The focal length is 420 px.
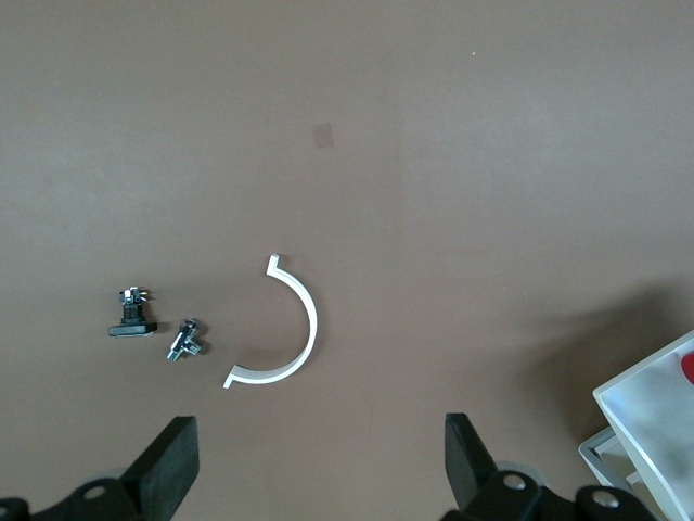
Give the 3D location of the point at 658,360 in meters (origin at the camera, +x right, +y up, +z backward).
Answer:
(0.313, -0.097, -0.422)

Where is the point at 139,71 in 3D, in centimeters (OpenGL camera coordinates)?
(-26.7, 24.6, -52.8)

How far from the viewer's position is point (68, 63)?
526 millimetres

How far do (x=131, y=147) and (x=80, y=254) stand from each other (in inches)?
6.34

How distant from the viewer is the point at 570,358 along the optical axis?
0.588 meters

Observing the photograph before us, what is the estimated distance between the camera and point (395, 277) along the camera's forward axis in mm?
569

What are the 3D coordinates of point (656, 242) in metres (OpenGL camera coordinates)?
(0.415, 0.031, -0.564)

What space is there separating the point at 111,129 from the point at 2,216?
0.189m

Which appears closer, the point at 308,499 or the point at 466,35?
the point at 466,35

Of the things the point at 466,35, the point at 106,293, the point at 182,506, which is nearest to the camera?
the point at 466,35

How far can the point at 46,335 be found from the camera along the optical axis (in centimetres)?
57.7

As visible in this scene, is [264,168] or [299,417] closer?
[264,168]

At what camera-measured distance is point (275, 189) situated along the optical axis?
550mm

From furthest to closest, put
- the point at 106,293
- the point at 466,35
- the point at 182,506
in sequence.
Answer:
the point at 182,506
the point at 106,293
the point at 466,35

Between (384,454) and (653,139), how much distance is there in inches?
22.15

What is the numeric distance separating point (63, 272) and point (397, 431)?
512mm

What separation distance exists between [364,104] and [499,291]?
0.306m

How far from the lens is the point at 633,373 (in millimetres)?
423

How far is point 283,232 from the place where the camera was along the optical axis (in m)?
0.559

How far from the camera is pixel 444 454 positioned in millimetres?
608

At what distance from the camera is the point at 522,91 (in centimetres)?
53.5

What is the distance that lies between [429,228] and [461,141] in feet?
0.389

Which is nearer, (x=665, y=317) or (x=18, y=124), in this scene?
(x=18, y=124)
